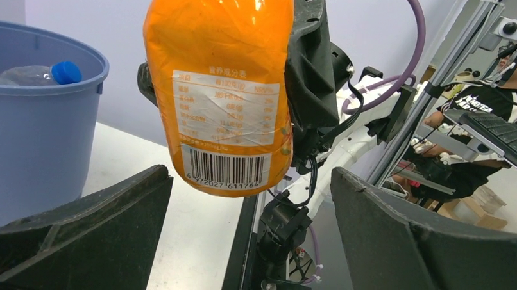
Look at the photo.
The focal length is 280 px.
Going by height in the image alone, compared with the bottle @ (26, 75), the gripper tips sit lower.
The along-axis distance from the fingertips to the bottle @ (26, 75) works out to 19.6 centimetres.
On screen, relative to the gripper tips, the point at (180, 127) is higher.
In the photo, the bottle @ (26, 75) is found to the left of the gripper.
